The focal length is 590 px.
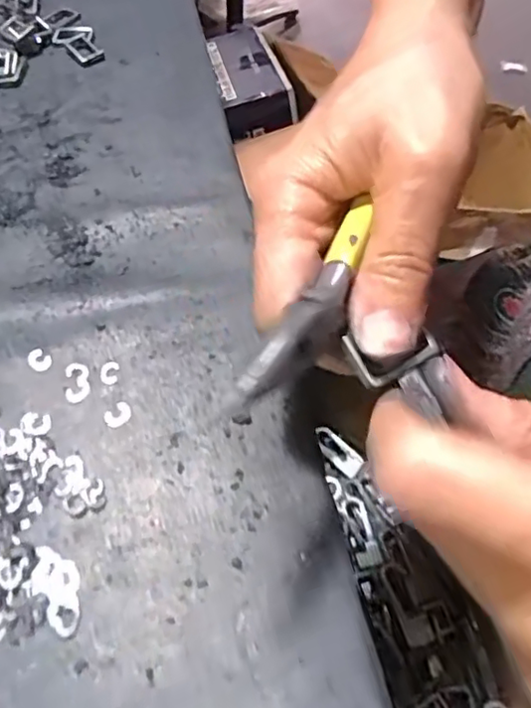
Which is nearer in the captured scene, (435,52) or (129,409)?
(435,52)

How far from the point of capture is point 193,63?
0.335 m

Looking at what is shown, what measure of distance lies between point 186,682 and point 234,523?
0.040m

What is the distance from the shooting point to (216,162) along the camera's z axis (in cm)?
28.8

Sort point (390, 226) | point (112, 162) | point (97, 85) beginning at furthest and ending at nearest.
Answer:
1. point (97, 85)
2. point (112, 162)
3. point (390, 226)

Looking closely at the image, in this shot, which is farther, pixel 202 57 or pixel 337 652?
pixel 202 57

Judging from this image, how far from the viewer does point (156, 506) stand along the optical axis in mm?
204

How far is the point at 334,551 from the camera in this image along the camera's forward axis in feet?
0.665

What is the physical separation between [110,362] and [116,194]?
9.2 cm

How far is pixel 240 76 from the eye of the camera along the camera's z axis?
82.4 cm

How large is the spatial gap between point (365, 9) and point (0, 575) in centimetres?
184.3

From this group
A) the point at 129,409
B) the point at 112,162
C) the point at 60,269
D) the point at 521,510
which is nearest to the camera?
the point at 521,510

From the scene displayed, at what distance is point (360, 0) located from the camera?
1.622 metres

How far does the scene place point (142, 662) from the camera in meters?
0.184

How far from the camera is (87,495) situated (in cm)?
20.3

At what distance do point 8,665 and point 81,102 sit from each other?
26.0 cm

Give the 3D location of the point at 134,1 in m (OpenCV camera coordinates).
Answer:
(-0.095, -0.256, 0.375)

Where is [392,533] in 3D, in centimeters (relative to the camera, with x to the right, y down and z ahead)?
(7.0, 9.4, 38.7)

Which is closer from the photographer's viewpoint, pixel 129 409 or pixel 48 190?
pixel 129 409

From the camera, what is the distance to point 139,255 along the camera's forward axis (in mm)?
255

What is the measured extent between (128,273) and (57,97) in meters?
0.142

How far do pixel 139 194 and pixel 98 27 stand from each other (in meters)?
0.167

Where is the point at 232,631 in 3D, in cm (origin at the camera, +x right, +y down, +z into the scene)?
(-1.1, 7.2, 19.0)
